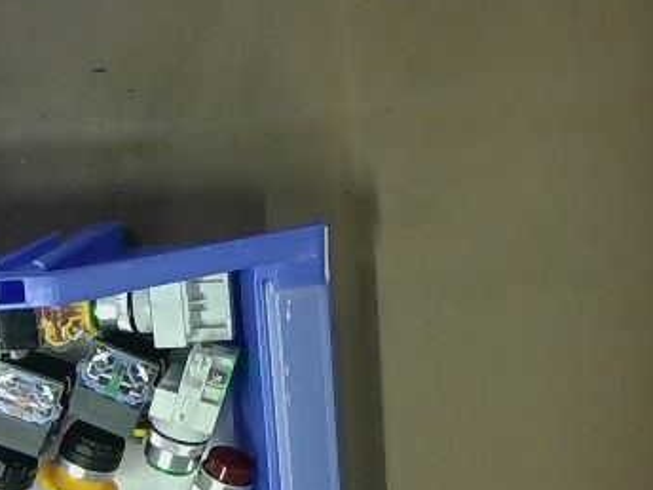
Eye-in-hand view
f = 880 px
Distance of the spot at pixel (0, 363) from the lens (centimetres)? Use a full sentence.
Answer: The estimated depth of the spot at pixel (0, 363) from the camera is 39.4 cm.
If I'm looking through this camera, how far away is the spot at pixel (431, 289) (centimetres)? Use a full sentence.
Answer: The depth of the spot at pixel (431, 289) is 44.2 cm.
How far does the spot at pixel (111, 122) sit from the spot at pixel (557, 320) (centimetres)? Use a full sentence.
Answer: The real-world distance between the spot at pixel (557, 320) and the spot at pixel (111, 122) is approximately 24.3 cm.
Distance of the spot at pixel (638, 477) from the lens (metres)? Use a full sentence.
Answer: From the lens, the spot at pixel (638, 477) is about 0.458 m away.
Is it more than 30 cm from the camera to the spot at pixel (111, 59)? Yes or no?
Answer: yes
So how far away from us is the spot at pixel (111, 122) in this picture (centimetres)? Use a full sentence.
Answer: The depth of the spot at pixel (111, 122) is 43.1 cm.
